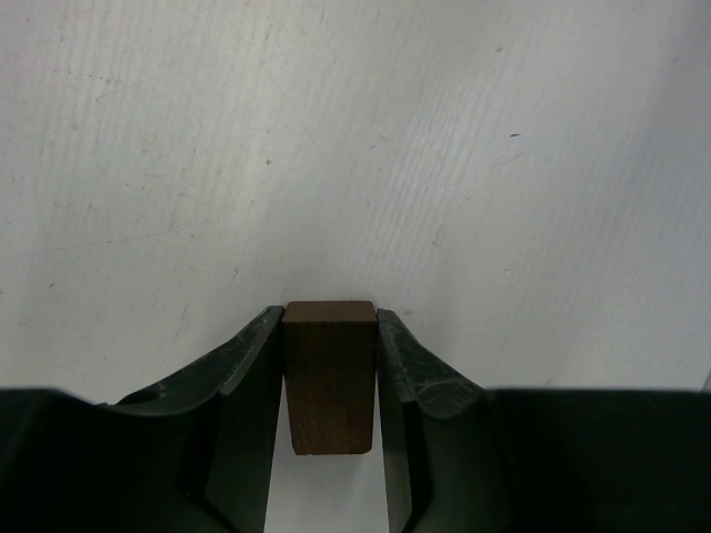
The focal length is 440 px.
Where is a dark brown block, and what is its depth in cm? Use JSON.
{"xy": [330, 379], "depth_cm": 13.9}
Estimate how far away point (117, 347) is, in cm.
14.9
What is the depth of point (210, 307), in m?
0.15
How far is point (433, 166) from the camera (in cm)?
15.1
